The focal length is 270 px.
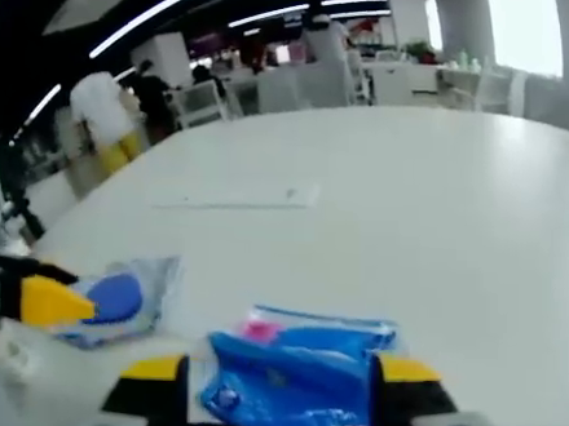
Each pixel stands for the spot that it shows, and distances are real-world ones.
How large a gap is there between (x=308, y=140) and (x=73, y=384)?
621 millimetres

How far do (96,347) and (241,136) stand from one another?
670 mm

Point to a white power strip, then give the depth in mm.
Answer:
(236, 194), 442 mm

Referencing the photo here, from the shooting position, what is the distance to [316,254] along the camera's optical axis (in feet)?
0.932

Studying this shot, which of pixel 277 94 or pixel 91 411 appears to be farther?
pixel 277 94

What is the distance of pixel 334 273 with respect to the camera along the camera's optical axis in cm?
25.8

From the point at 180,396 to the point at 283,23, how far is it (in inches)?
135.30

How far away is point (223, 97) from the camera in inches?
108.29

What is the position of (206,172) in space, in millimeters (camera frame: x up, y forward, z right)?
(91, 571, -169)

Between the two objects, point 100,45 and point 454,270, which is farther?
point 100,45

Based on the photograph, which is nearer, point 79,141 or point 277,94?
point 277,94

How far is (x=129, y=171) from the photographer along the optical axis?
77.9 cm

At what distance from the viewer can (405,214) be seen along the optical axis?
0.311 m

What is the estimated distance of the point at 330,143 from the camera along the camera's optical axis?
0.562 m

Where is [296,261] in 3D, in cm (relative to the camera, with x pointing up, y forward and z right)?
(-5.1, 28.1, 1.3)

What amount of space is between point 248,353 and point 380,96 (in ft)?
9.395

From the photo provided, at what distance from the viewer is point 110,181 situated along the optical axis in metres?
0.760

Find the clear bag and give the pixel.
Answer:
(115,298)

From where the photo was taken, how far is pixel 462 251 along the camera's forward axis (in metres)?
0.240
